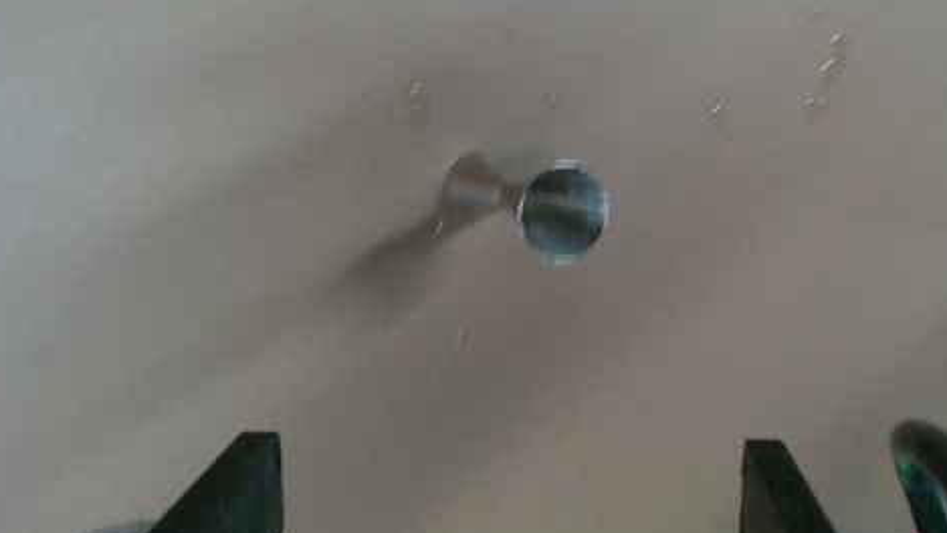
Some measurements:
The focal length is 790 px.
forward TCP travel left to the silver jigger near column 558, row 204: 0.227 m
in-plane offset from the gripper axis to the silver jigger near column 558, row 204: right by 0.008 m and up by 0.031 m
